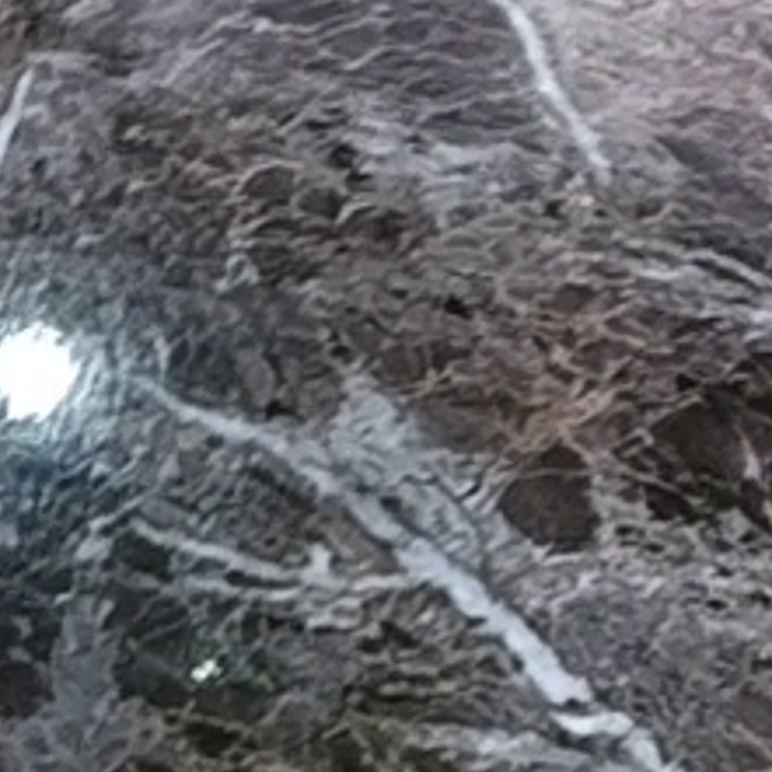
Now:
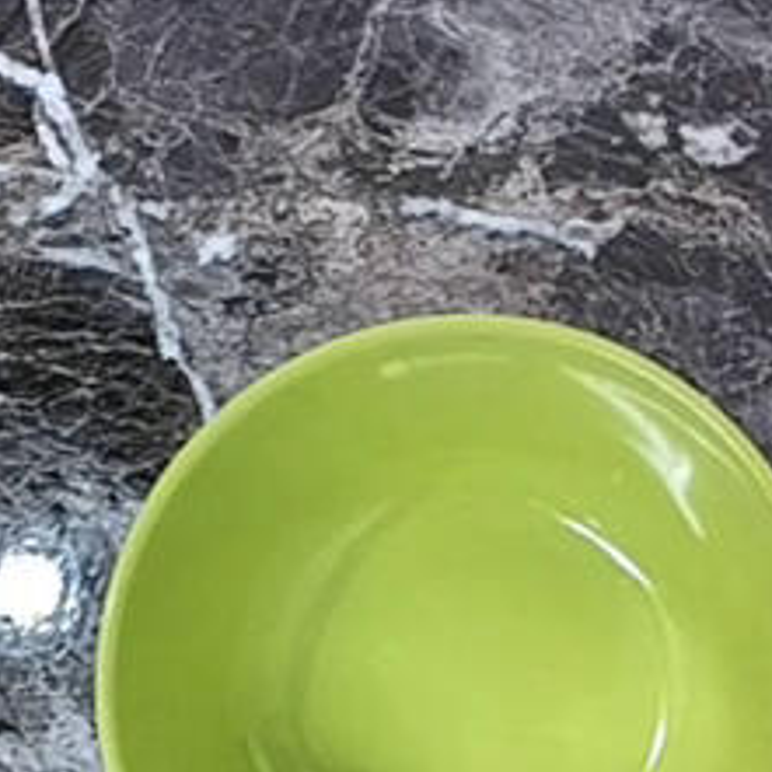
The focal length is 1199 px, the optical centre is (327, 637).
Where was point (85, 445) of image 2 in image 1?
[380, 79]
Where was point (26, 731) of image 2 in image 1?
[308, 415]
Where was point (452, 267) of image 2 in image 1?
out of view
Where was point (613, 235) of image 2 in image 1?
out of view
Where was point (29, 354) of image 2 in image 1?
out of view
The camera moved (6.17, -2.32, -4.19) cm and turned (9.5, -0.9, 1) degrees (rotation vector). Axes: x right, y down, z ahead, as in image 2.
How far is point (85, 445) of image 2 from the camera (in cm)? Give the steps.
In image 1: (380, 79)
Lens distortion: too large to triangulate
Depth ≈ 24.7 cm
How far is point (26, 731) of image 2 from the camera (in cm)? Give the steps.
In image 1: (308, 415)
Lens distortion: small
Without the rotation = (308, 415) rotated by (-9.5, 0.9, -1) degrees = (325, 616)
Disparity in x = 325 - 26 = 299 px
Pixels from centre = 325 - 327 = -2 px
Depth = (focal length * move right - pixels from centre * move ahead) / disparity = (1199 * 6.17 - (-2) * (-4.19)) / 299 = (7397.83 - 8.38) / 299 = 7389.45 / 299 = 24.7 cm
